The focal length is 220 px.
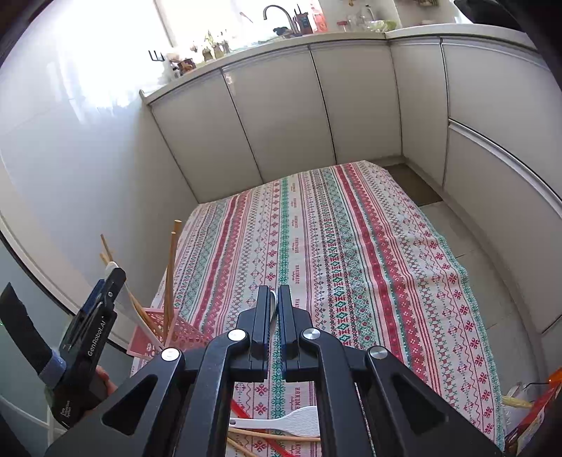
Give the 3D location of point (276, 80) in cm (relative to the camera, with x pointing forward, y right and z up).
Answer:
(78.0, 0.8, 70.3)

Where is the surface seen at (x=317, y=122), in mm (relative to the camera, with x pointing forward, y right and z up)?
(921, 206, 553)

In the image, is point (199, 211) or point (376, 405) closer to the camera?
point (376, 405)

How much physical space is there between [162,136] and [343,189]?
948mm

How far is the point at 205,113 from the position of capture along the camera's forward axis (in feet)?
2.853

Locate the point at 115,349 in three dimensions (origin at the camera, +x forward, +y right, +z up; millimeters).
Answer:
(362, -385, -272)

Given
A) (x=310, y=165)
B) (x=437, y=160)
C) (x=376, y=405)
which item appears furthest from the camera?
(x=310, y=165)

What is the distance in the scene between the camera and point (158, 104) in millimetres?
805

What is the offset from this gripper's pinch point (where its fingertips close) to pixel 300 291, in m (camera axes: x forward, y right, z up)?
(0.220, 0.043, -0.054)

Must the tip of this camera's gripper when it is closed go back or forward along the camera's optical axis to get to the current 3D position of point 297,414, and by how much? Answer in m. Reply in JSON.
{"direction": "forward", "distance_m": 0.075}

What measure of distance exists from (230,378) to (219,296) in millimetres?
342

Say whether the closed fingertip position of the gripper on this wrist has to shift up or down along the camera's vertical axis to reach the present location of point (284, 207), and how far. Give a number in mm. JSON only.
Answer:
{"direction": "up", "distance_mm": 109}

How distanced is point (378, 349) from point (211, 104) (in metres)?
1.077

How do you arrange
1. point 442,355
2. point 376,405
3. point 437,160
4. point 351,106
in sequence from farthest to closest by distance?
point 351,106 → point 437,160 → point 442,355 → point 376,405

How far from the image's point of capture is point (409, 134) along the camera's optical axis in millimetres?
859

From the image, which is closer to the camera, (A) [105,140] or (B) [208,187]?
(A) [105,140]

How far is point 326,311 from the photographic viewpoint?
0.994 ft

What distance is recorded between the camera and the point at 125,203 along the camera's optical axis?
2.102 ft

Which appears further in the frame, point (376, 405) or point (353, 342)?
point (353, 342)

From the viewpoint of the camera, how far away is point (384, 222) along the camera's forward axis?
1.295 feet

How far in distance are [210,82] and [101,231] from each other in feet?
2.545

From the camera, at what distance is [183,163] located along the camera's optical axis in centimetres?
104.8

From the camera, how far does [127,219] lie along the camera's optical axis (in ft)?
2.119

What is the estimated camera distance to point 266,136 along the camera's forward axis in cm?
97.2

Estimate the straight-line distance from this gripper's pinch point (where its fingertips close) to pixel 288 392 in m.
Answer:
0.198

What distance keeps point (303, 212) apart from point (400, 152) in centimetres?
92.9

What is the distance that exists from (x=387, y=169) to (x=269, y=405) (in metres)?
1.255
